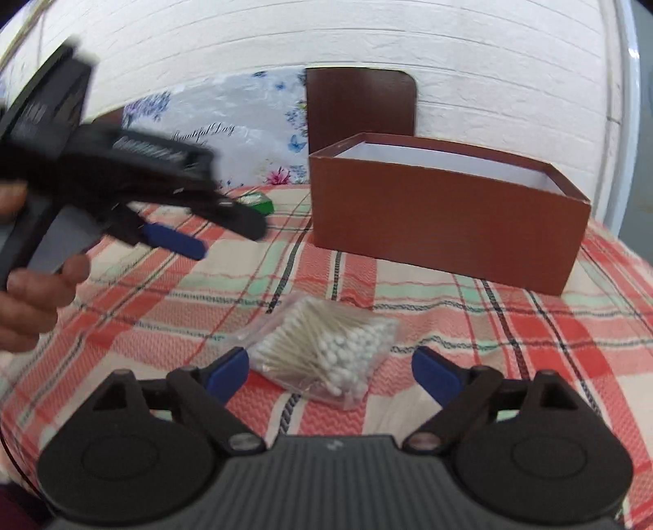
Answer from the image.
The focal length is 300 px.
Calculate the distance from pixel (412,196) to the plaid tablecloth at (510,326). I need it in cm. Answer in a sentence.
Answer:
The Euclidean distance from pixel (412,196) to the plaid tablecloth at (510,326) measures 14 cm.
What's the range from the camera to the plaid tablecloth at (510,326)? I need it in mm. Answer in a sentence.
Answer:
The plaid tablecloth at (510,326) appears at a camera distance of 207 mm.
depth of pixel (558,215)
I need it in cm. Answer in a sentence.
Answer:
Pixel (558,215) sits 21 cm from the camera.
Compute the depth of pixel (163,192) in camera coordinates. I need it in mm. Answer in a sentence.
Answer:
Pixel (163,192) is at a depth of 113 mm.
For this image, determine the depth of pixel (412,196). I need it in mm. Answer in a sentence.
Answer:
The distance between the lens and pixel (412,196) is 257 mm.
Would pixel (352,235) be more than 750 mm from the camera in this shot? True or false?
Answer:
False
